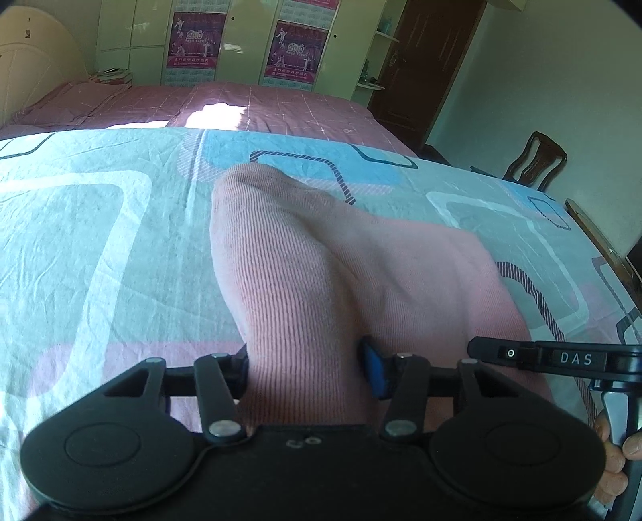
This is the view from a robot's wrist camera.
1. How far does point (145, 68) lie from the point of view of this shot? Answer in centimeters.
157.2 centimeters
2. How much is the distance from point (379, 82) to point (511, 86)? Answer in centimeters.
131.2 centimeters
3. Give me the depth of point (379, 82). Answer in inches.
96.3 inches
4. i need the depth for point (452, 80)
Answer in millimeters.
2528 millimeters
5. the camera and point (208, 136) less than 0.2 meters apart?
No
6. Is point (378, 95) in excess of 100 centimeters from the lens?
Yes
